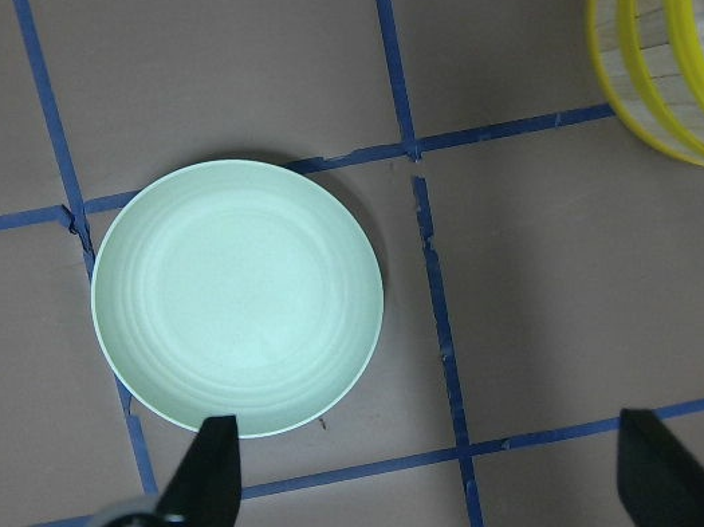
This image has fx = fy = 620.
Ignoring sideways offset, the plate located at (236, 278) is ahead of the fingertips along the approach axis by 28.9 cm.
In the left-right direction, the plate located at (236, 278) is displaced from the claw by 11.4 cm to the left.
